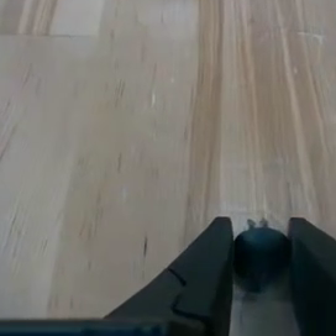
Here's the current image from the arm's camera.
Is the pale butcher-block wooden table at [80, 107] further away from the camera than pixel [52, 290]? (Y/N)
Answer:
Y
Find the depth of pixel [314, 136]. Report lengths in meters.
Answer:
0.116 meters
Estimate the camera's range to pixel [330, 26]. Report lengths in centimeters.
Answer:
13.2 centimeters
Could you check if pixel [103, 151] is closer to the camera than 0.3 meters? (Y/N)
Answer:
Y
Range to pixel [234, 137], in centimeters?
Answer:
11.9 centimeters
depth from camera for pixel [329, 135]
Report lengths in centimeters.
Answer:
11.6 centimeters
